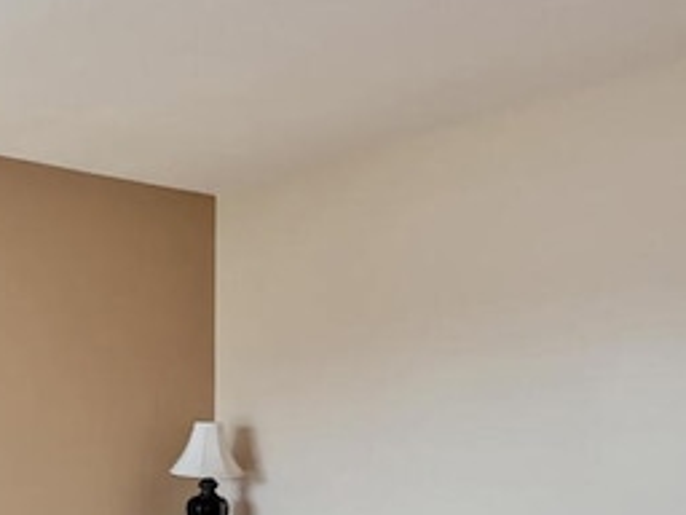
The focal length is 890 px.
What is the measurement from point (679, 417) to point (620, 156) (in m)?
1.06

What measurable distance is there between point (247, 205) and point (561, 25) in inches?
100

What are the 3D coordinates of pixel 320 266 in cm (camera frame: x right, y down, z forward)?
(-14, 7, 497)

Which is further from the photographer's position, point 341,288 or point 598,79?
point 341,288

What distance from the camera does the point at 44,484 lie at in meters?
4.54

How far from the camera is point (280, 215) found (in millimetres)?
5254

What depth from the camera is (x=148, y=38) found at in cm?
327

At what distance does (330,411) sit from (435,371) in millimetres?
735

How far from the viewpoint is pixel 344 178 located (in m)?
4.92

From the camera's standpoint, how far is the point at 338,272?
192 inches

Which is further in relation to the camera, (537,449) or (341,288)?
(341,288)

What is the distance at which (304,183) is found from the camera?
16.9 ft

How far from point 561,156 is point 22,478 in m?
3.06

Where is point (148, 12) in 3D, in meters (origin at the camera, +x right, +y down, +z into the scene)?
(-0.66, -0.80, 3.06)

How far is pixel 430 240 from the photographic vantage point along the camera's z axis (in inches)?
176

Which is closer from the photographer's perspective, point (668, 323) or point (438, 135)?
point (668, 323)

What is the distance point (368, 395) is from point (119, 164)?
184 centimetres

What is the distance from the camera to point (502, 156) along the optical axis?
424cm

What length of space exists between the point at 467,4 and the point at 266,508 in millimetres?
3068

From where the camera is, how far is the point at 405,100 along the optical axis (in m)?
4.06

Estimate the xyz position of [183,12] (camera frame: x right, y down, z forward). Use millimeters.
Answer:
(-541, -797, 3071)
